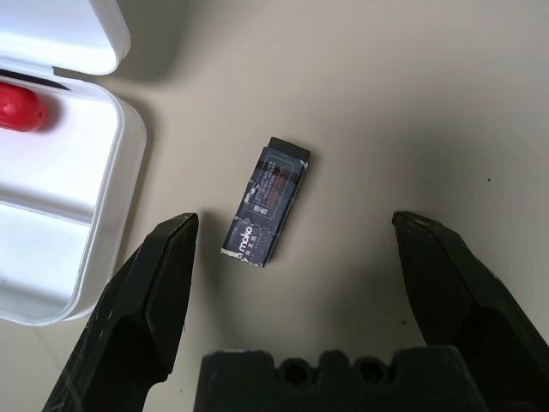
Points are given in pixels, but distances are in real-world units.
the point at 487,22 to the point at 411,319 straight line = 4 inches
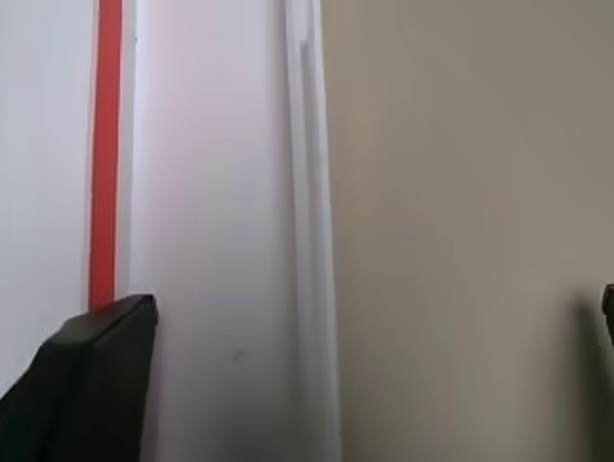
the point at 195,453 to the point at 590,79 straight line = 4 inches
